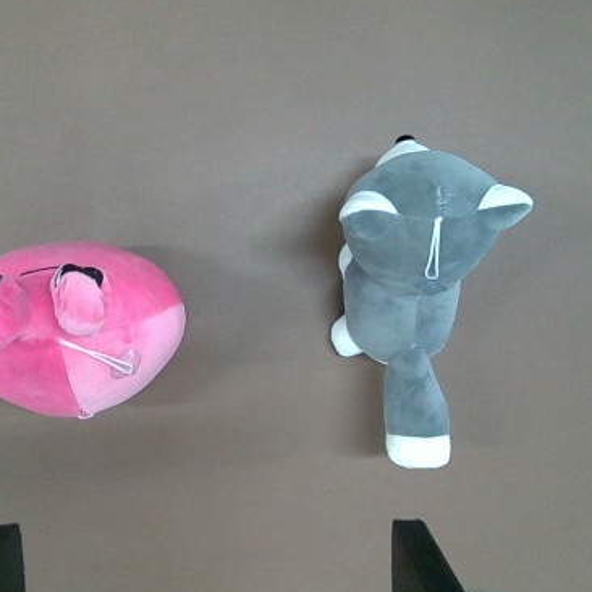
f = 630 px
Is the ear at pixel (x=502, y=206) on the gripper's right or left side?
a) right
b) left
a

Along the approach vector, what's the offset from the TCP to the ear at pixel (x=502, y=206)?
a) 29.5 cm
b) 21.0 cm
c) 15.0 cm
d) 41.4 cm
a

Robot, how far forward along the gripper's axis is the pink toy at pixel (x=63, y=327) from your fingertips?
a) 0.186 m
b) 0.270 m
b

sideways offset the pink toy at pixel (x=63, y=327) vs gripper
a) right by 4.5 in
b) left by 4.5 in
b

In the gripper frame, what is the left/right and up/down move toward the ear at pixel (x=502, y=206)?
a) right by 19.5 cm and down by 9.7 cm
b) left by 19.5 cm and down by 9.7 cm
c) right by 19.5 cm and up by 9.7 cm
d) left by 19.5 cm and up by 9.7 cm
c

